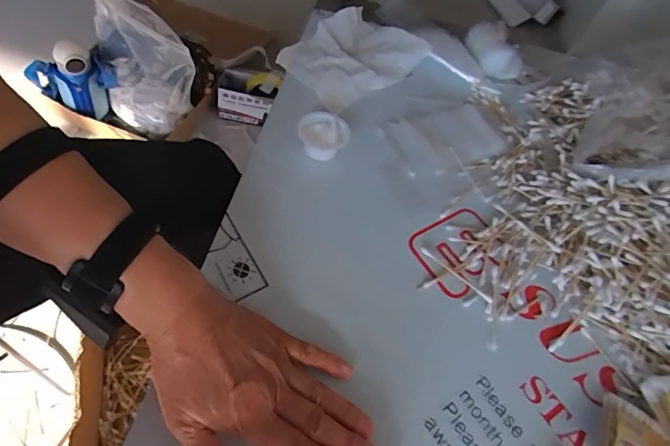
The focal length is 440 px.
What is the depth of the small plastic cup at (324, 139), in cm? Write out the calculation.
Opposite edges: (297, 133), (351, 133)
True size ≈ 5.8 cm
Apparent size = 351 - 297 = 54 px
Depth = focal length × true size / apparent size = 440 × 5.8 / 54 = 47.3 cm
